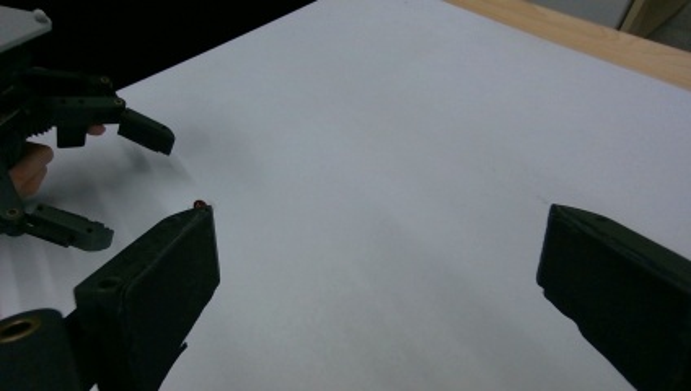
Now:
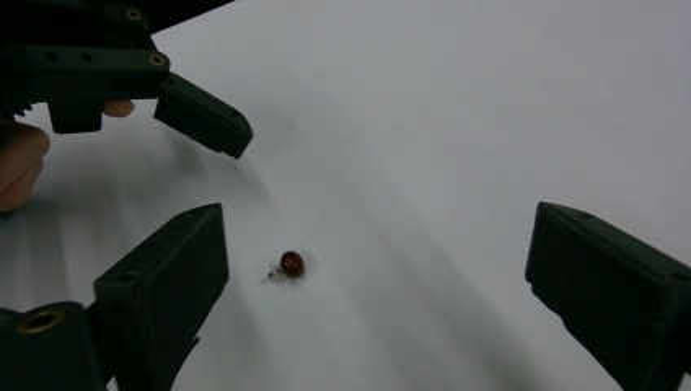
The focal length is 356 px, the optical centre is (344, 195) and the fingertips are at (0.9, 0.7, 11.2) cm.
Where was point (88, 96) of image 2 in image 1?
[80, 122]
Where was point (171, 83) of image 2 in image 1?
[127, 113]
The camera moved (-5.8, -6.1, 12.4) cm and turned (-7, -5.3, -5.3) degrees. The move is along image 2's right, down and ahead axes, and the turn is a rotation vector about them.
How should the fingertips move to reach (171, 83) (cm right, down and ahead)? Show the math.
Same point in image 1: (127, 113)
Lens distortion: small, but the parallax is too slight for a reliable depth
Depth ≈ 14.2 cm
Right of the camera = (x − centre x) × depth / focal length = (171 − 344) × 14.2 / 356 = -6.9 cm
Down from the camera = (y − centre y) × depth / focal length = (83 − 195) × 14.2 / 356 = -4.5 cm
Offset = (right, down, depth) − fingertips = (-6.9, -4.5, 14.2) − (0.9, 0.7, 11.2) = (-7.8, -5.2, 3.0) cm
If I closed now, would that point be between the fingertips? no
